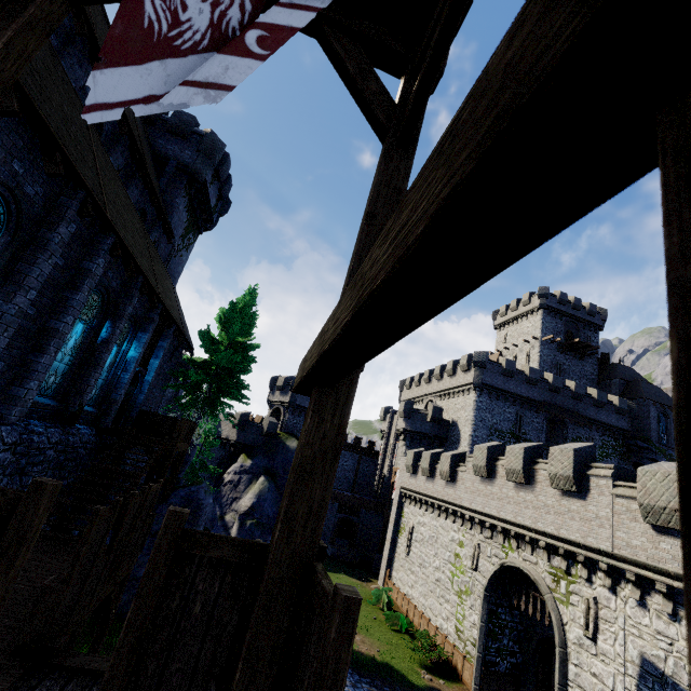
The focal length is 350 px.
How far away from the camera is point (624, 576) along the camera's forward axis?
12.8 meters

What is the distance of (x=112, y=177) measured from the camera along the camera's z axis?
12141mm

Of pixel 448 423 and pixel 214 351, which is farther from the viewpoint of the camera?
pixel 448 423

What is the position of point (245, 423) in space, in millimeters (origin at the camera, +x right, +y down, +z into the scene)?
(-11391, 8928, 39406)

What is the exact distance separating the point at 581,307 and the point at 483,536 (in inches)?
1658

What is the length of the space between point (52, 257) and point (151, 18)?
7.60 meters

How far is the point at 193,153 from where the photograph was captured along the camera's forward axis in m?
23.7

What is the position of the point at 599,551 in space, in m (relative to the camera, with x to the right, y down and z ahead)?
(9.87, 7.98, 13.41)

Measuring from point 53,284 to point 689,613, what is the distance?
488 inches

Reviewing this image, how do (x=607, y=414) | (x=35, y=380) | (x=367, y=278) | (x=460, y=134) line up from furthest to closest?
(x=607, y=414)
(x=35, y=380)
(x=367, y=278)
(x=460, y=134)

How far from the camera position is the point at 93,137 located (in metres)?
10.8

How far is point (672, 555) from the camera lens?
37.0ft

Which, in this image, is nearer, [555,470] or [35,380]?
[35,380]

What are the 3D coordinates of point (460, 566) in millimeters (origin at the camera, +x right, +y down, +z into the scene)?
(7135, 13700, 21438)

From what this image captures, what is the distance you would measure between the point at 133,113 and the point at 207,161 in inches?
273

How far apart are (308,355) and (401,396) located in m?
53.6

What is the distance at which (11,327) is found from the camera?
309 inches

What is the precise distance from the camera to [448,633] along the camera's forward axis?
20625 mm

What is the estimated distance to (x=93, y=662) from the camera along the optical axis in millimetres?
5672

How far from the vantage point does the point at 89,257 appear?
1029cm

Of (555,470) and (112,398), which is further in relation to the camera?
(555,470)

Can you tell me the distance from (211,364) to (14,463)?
13.4m

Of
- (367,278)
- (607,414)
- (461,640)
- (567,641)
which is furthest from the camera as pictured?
(607,414)
